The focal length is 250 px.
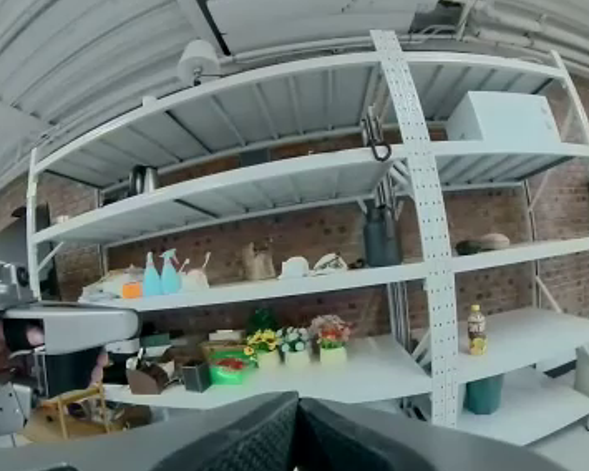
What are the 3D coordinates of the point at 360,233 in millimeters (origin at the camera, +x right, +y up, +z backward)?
(394, 20, -1472)

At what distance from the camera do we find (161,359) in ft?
3.642

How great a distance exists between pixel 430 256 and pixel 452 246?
31.51 inches

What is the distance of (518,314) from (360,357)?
3.455 ft

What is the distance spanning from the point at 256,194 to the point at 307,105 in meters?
0.523

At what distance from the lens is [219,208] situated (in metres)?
1.339

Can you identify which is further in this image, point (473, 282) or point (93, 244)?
point (93, 244)

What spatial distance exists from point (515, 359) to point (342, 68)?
1366 mm

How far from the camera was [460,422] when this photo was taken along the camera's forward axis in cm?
89.4

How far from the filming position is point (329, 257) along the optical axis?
3.202 feet

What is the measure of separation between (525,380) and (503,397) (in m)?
0.256

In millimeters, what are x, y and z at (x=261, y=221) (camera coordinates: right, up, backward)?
(-205, 89, -1555)

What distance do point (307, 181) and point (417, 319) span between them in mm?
1057

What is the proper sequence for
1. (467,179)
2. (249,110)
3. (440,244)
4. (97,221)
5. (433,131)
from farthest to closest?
(433,131), (467,179), (249,110), (97,221), (440,244)

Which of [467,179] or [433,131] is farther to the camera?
[433,131]

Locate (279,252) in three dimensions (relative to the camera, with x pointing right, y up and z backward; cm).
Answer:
(-9.2, -10.5, -152.7)

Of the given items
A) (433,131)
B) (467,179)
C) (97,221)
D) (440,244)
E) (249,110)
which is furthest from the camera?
(433,131)

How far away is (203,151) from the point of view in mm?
1545

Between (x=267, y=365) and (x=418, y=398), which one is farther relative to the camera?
(x=418, y=398)

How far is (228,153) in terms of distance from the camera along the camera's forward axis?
5.126 feet

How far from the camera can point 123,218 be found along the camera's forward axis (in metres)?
1.068

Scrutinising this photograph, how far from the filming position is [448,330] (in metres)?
0.749

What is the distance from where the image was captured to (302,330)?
107.3 cm
